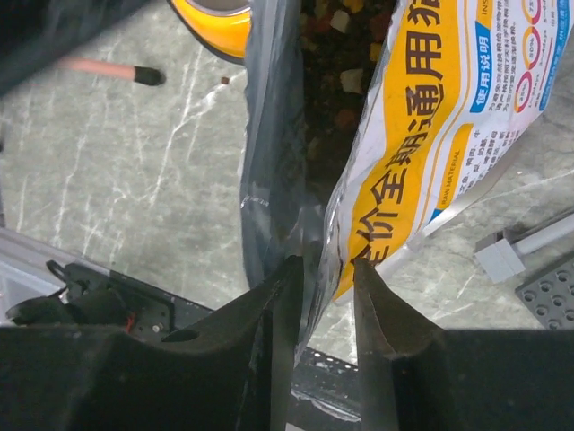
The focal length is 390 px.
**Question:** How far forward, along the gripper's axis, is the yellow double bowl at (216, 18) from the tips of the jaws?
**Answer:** 27.9cm.

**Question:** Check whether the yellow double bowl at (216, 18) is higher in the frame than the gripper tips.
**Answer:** Yes.

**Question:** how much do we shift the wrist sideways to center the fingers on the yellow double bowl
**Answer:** Left: 10.9cm.

